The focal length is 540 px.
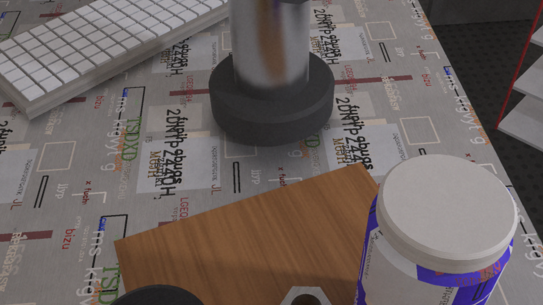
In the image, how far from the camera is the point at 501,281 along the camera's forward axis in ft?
1.28

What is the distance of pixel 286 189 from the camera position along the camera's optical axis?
45.3cm

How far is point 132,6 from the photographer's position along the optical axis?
63.5 cm

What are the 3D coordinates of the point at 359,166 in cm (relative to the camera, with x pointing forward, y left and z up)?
(46.9, -7.5, -1.2)

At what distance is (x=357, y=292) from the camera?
0.33 meters

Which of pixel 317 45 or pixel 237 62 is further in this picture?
pixel 317 45

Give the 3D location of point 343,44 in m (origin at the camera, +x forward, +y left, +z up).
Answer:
(0.600, -0.080, 0.119)

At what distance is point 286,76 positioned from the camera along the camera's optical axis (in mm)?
466

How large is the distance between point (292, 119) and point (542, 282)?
0.23m

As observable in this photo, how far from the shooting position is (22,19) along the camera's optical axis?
0.65 meters

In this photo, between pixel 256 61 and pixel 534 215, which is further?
pixel 534 215

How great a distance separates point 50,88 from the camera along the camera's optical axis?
53.2cm

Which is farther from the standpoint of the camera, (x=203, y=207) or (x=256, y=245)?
(x=203, y=207)

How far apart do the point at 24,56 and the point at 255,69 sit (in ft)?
0.89

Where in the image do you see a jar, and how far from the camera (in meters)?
(436,234), 0.247 meters

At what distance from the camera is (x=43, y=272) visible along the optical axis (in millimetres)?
405

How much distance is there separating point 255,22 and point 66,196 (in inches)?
8.39

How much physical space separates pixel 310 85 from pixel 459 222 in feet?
0.88
